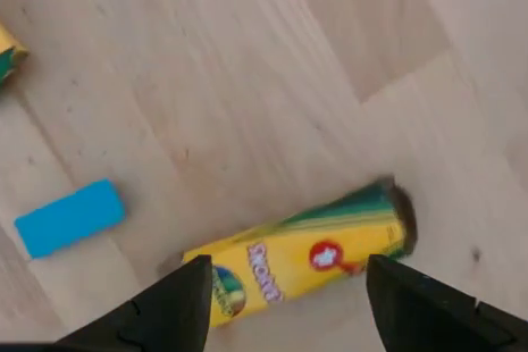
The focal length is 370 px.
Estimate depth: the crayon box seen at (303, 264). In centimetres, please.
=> 16.2
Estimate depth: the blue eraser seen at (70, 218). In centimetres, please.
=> 17.5
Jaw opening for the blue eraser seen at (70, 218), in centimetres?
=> 2.2
